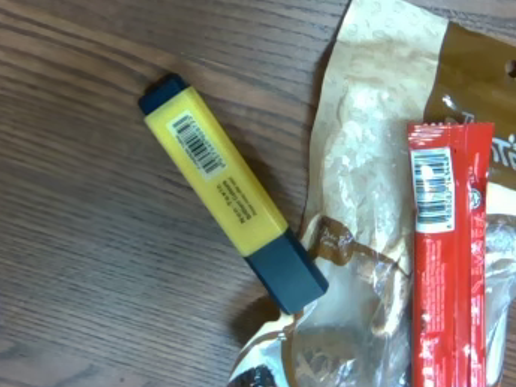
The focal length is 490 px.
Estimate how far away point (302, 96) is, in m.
0.22
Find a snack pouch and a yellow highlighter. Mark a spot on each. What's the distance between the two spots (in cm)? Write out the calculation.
Snack pouch: at (418, 70), depth ≈ 20.2 cm
Yellow highlighter: at (184, 126), depth ≈ 20.4 cm
Difference across the image ≈ 10.0 cm
Depth difference = 20.4 - 20.2 = 0.2 cm
Total distance = √(difference across the image² + depth difference²) = √(10.0² + 0.2²) = 10.0 cm
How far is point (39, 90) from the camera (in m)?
0.22
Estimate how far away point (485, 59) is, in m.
0.21
